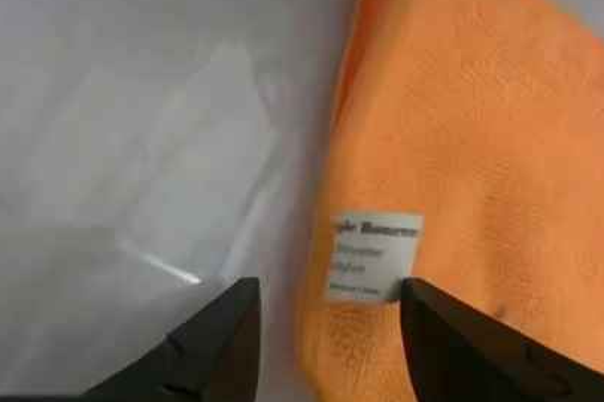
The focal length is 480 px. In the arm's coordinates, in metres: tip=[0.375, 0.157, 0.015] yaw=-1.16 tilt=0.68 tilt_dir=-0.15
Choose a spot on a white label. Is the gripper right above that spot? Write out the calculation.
White label: at (376, 258)
Going straight down, the gripper lands at: (295, 296)
Error right in the picture ≈ 0.012 m
Error up in the picture ≈ 0.009 m
Picture right, in the arm's axes = (cos(yaw), sin(yaw)) = (cos(-1.16), sin(-1.16)) = (0.399, -0.917)
Picture up, in the arm's axes = (-sin(yaw), cos(yaw)) = (0.917, 0.399)
Move = error right × picture right + error up × picture up = 0.012 × (0.399, -0.917) + 0.009 × (0.917, 0.399) = (0.013, -0.007) m
Target = tip + move = (0.375, 0.157) + (0.013, -0.007) = (0.388, 0.150) m
Distance to move = √(0.013² + (-0.007)²) = 0.015 m
Lined up (within 0.02 m)? 0.015 < 0.02, so yes
